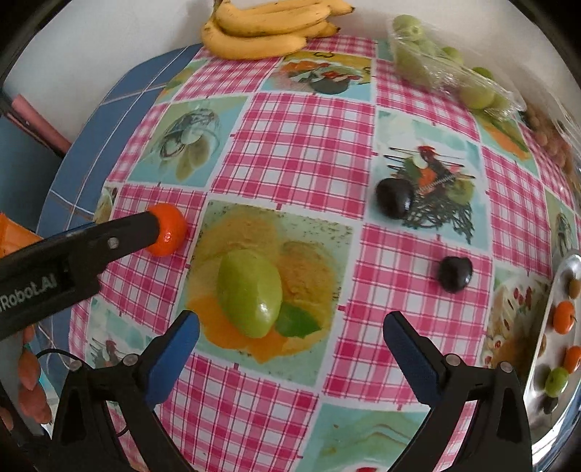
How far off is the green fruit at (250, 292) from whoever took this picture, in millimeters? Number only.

119

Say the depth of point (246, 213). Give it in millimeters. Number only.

164

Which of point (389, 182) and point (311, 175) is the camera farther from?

point (311, 175)

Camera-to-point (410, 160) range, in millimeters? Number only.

158

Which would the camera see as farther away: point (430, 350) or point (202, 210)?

point (202, 210)

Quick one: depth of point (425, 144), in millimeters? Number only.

159

